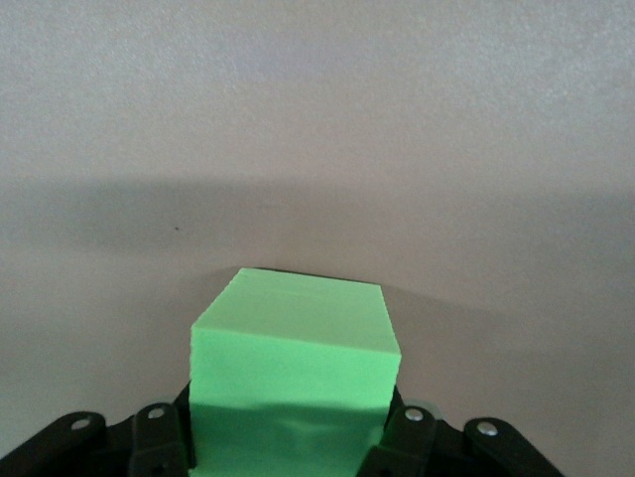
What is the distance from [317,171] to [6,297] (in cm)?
16.8

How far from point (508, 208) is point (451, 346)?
0.210ft

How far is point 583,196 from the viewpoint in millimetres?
147

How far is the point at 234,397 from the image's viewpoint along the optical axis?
0.111 meters

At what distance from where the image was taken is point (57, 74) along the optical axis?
15.6cm

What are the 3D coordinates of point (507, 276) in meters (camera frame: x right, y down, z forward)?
(0.077, 0.014, 0.158)

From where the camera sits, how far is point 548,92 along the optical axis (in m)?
0.138

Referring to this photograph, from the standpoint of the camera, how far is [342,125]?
0.148 meters

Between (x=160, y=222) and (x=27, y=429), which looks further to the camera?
(x=27, y=429)

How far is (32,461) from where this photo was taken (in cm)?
9.0

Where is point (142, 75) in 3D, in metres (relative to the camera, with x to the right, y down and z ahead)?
(-0.071, -0.067, 0.152)

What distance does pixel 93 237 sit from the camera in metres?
0.174

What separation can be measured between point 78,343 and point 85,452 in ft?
0.358

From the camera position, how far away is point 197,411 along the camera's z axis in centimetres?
11.2

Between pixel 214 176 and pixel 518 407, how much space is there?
6.70 inches

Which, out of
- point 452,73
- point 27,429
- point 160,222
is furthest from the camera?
point 27,429

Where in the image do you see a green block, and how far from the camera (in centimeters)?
(292,339), 10.7 centimeters

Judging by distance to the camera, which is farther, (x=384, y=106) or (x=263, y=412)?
(x=384, y=106)
